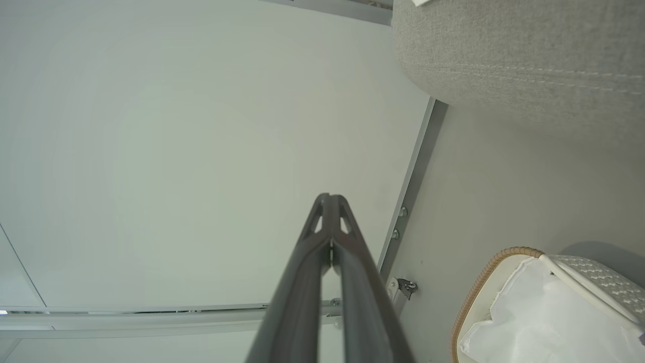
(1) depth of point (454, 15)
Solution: 8.1 in
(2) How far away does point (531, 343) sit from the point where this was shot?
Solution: 15.6 in
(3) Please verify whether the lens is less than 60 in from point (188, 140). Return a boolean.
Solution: true
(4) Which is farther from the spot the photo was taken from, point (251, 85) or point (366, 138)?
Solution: point (366, 138)
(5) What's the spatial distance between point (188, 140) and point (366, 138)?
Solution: 19.2 in
